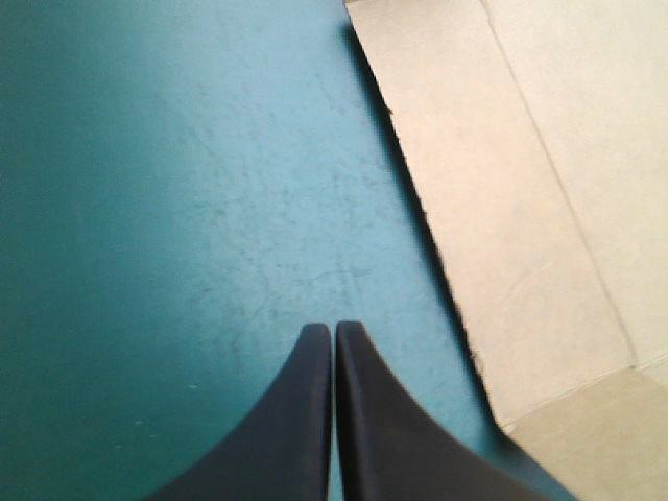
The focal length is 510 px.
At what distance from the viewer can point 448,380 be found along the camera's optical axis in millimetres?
290

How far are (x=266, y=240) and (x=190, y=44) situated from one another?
0.133 meters

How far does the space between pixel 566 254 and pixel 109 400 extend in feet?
0.887

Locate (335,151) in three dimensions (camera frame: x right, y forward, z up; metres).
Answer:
(0.003, 0.314, 0.045)

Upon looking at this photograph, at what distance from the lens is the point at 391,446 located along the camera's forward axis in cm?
7.0

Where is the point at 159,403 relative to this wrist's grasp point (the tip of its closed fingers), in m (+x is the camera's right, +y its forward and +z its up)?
(-0.089, 0.145, -0.060)

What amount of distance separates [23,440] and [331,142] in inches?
8.85

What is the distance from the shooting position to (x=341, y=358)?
99 mm

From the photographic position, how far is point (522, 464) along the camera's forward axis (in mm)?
285

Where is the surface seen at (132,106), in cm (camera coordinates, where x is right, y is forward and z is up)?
(-11.5, 30.3, 6.9)

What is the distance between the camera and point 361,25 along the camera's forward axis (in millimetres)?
331

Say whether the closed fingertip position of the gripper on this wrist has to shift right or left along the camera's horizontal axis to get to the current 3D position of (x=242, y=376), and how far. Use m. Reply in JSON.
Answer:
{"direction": "left", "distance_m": 0.048}

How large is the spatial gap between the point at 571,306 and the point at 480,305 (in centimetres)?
5.8

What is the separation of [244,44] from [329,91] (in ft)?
0.199

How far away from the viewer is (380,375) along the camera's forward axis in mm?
91

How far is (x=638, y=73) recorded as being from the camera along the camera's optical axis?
0.358m

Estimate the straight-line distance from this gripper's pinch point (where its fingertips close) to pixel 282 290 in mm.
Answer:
171

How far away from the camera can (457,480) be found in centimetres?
6.1

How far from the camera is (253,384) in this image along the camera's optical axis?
274 millimetres

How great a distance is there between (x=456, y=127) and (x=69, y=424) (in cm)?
27.2

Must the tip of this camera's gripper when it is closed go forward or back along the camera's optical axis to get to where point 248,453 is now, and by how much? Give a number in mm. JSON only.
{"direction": "back", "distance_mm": 52}

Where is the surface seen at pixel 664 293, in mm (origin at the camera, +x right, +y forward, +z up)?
(206, 321, -43)
